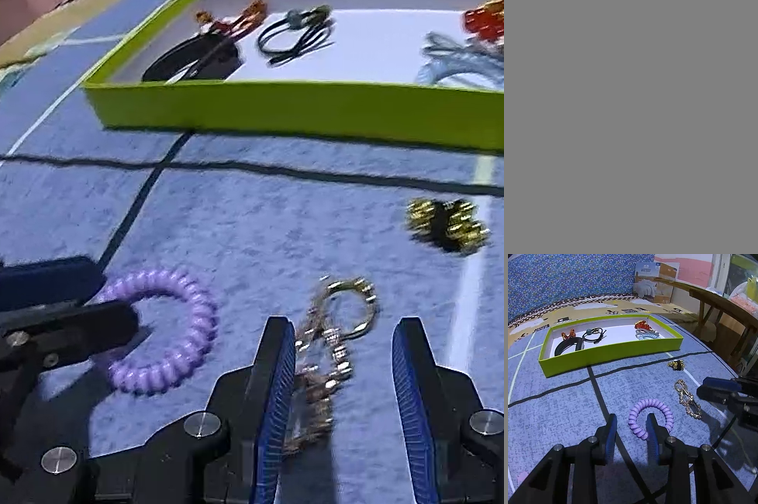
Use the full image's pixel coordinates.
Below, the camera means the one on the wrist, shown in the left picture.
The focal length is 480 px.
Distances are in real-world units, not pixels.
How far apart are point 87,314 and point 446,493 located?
131 millimetres

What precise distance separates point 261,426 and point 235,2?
346 millimetres

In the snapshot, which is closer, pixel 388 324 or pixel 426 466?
pixel 426 466

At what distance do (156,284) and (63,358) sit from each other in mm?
51

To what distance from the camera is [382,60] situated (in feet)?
0.827

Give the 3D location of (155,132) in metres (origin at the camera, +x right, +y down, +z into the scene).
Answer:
(-0.058, -0.068, 0.269)

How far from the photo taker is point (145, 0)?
1.511ft

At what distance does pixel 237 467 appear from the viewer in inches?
2.94

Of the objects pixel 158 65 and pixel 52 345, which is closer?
pixel 52 345

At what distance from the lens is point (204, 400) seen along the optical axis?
0.156 meters

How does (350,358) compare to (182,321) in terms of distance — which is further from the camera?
(182,321)

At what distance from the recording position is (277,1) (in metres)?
0.327

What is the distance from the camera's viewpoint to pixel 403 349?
4.09 inches

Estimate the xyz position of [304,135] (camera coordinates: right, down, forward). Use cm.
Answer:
(2.5, -5.6, 22.5)

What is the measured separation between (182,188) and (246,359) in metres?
0.097

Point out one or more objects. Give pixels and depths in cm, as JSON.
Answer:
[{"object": "small gold-and-black clip", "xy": [444, 223], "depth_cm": 15.9}]

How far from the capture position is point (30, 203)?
264 millimetres

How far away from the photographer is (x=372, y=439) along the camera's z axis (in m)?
0.130
